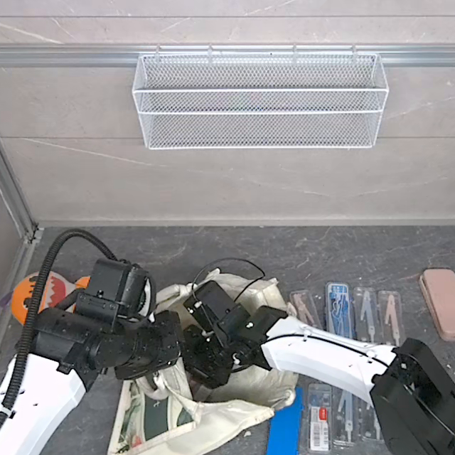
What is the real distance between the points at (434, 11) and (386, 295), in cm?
53.9
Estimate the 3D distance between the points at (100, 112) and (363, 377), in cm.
76.0
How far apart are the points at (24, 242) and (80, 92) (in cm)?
44.0
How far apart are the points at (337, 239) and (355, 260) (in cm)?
7.4
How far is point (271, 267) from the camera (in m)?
1.153
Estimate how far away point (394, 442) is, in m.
0.588
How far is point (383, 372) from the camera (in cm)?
57.9
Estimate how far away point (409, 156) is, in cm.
111.5
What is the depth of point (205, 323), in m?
0.777
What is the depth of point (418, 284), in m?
1.123
